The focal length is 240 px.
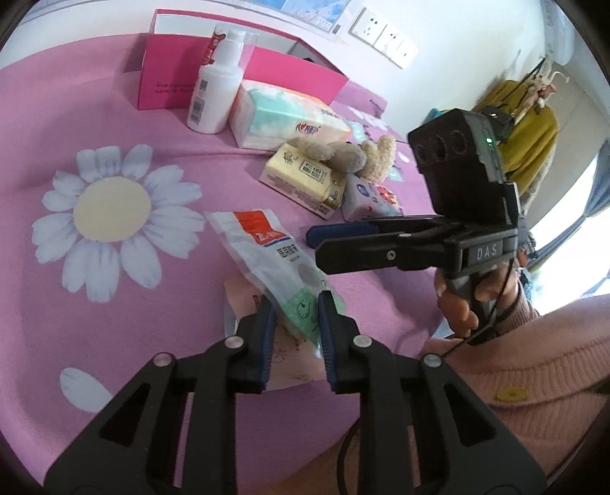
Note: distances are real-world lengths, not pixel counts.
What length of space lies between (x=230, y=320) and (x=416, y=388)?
4.11 inches

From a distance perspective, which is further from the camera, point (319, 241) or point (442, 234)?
point (319, 241)

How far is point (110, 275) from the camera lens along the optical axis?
10.4 cm

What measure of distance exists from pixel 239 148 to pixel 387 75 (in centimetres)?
59.7

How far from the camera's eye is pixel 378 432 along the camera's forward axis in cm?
4.0

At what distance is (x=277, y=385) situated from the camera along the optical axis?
0.104 m

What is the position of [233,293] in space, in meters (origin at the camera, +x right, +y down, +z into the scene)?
(-0.035, 0.031, 0.129)

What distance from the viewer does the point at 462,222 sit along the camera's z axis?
5.15 inches

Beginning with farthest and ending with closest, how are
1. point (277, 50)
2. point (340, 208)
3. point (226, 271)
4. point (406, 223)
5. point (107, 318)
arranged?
point (277, 50), point (340, 208), point (406, 223), point (226, 271), point (107, 318)

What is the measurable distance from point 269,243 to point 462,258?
10.3cm

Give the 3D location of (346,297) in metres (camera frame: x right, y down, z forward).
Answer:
(0.039, 0.045, 0.175)

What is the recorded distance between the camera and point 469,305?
135 mm

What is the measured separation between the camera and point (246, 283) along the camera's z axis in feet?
0.432

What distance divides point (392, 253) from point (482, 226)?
0.227 feet

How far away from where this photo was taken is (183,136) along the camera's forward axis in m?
0.196

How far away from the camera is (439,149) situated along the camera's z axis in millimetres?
146

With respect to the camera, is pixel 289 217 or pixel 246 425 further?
pixel 289 217
